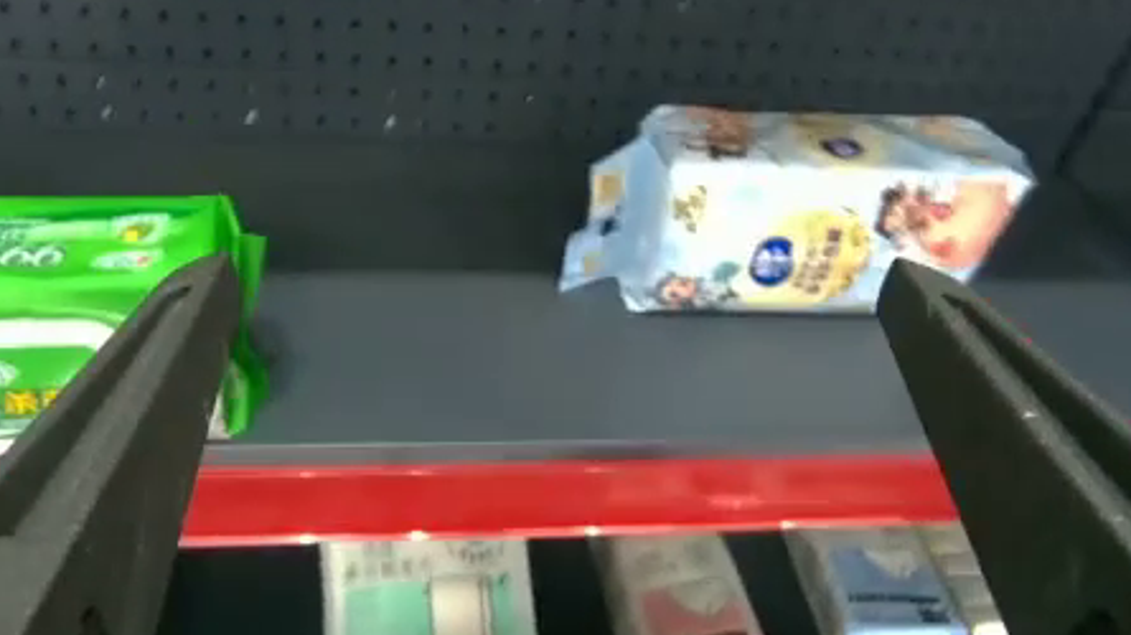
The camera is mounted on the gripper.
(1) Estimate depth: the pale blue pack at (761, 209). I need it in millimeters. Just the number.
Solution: 441
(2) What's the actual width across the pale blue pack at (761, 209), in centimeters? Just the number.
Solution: 10.9
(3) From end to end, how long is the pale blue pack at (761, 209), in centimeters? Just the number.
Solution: 23.4
